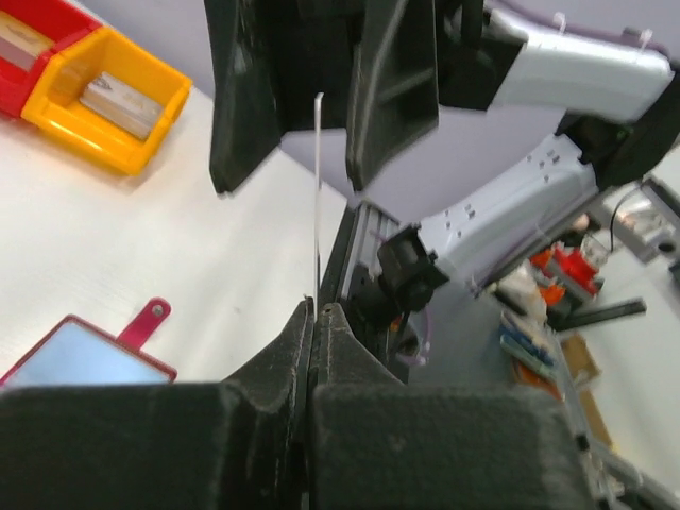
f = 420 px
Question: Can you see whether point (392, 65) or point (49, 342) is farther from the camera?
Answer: Point (49, 342).

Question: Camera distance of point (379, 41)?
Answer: I'd estimate 14.8 cm.

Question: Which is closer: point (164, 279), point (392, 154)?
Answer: Point (392, 154) sits closer.

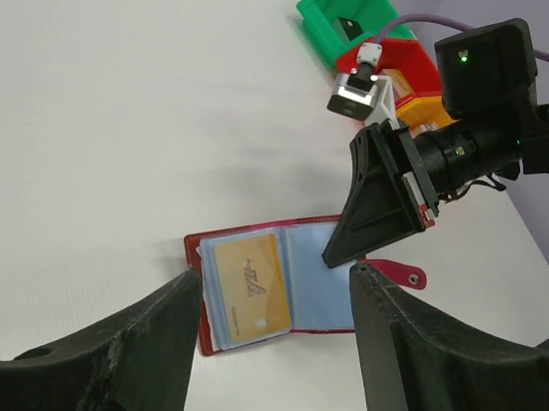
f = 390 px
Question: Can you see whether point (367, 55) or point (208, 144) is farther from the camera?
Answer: Point (208, 144).

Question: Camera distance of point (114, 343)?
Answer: I'd estimate 7.7 cm.

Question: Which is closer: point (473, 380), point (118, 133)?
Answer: Point (473, 380) sits closer.

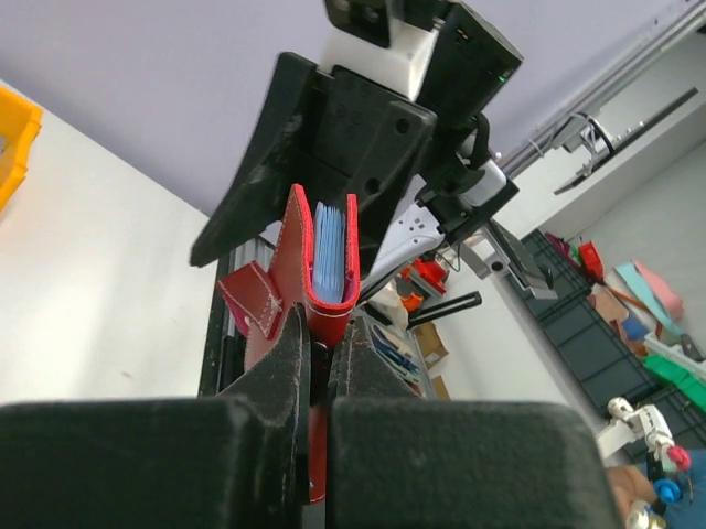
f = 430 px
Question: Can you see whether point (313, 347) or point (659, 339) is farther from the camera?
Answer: Point (659, 339).

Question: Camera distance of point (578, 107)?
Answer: I'd estimate 73.9 cm.

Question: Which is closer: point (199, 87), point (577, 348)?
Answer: Point (199, 87) sits closer.

